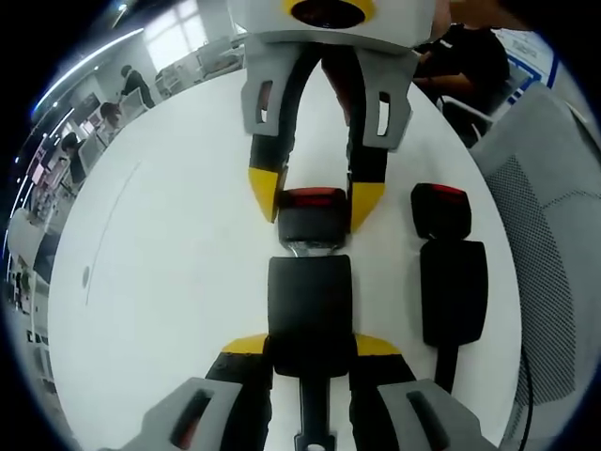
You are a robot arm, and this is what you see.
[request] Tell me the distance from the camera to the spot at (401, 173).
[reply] 17.8 centimeters
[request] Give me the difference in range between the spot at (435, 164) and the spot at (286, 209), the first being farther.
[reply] 3.9 centimeters
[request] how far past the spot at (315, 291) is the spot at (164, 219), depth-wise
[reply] 7.9 centimeters
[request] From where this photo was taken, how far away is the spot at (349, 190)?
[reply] 13.1 centimeters
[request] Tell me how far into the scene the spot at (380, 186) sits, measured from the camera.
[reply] 12.2 centimeters
